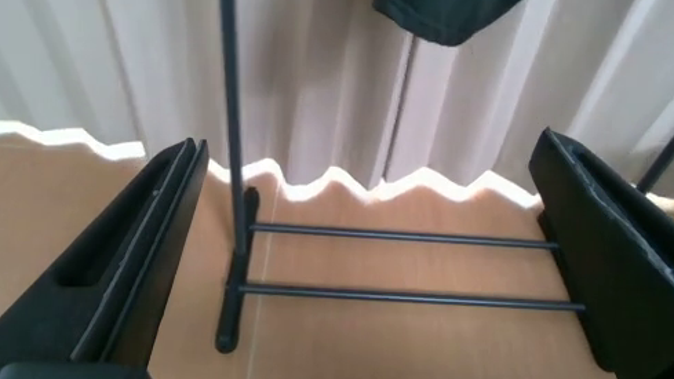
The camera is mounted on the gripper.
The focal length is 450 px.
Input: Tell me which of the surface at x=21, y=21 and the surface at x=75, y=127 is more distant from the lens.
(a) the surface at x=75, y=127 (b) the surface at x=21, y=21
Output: a
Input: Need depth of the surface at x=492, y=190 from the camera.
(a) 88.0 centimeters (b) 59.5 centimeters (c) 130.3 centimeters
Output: c
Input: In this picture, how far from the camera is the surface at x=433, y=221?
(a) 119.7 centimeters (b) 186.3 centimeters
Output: a
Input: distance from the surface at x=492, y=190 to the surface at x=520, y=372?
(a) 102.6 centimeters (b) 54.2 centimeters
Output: b
